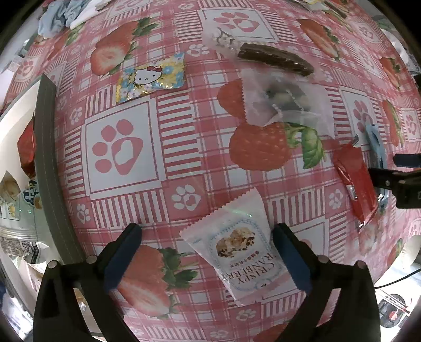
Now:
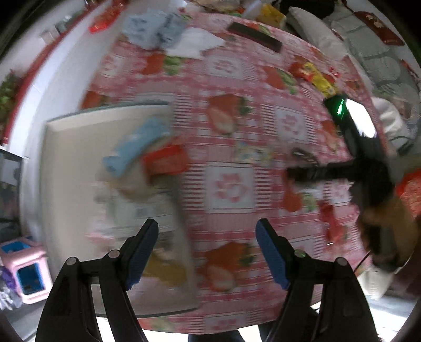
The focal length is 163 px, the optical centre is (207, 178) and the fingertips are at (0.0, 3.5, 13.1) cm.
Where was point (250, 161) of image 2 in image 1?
[143, 91]
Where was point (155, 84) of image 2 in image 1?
[54, 62]
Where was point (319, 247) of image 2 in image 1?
[341, 236]
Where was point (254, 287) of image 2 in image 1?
[208, 315]
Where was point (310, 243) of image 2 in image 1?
[323, 232]
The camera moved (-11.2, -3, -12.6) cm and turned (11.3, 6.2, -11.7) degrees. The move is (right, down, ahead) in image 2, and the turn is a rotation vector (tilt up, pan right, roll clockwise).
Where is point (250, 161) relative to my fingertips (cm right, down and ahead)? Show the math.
In image 1: (143, 91)
Lens distortion: noticeable, but triangulation still works here
Without the rotation = (143, 91) rotated by (-11.3, -6.2, 11.7) degrees = (144, 114)
Disparity in x = 144 - 250 = -106 px
Pixels from centre = 144 - 207 = -63 px
Depth = (focal length · move right - pixels from centre · move ahead) / disparity = (163 · (-11.2) - (-63) · (-12.6)) / (-106) = (-1825.6 - 793.8) / (-106) = -2619.4 / (-106) = 24.7 cm
Right of the camera ≈ 6.7 cm
Down from the camera ≈ -2.7 cm
Offset = (right, down, depth) - fingertips = (6.7, -2.7, 24.7) - (0.0, 3.5, 13.1) = (6.7, -6.2, 11.6) cm
Between the fingers? no
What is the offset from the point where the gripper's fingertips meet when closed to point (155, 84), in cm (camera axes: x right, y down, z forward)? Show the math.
In image 1: (54, 62)
Lens distortion: too large to triangulate
Estimated depth ≈ 24.4 cm
Right of the camera ≈ -9.3 cm
Down from the camera ≈ -16.8 cm
Offset = (right, down, depth) - fingertips = (-9.3, -16.8, 24.4) - (0.0, 3.5, 13.1) = (-9.3, -20.3, 11.3) cm
Between the fingers? no
